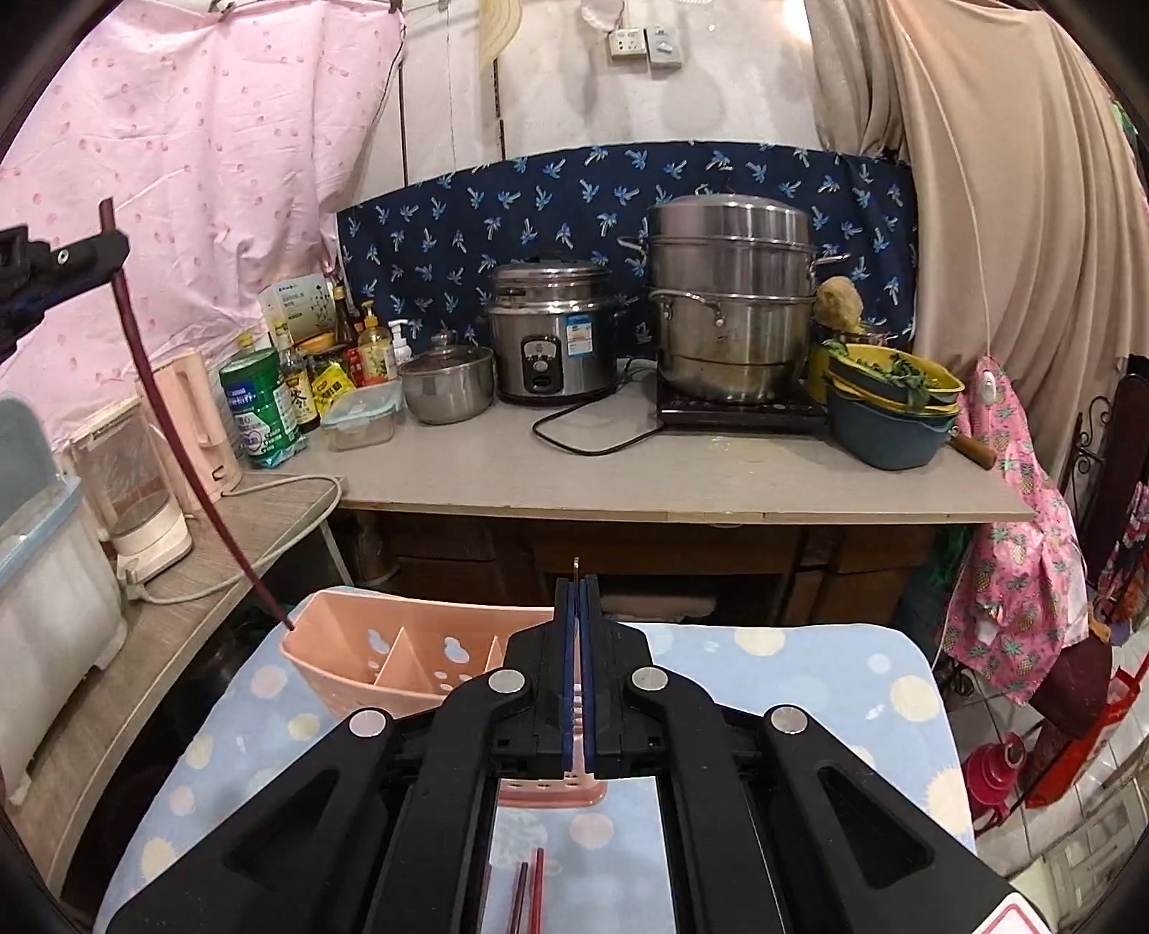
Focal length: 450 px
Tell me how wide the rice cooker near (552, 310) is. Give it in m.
Best guess: 0.225 metres.
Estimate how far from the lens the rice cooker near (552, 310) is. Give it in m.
Estimated at 0.724 metres.
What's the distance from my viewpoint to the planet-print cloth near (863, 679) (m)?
0.302 metres, roughly.
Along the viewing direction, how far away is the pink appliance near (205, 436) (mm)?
Somewhere near 503 millimetres.
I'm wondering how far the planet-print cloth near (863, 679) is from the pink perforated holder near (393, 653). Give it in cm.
The distance is about 37.3 centimetres.
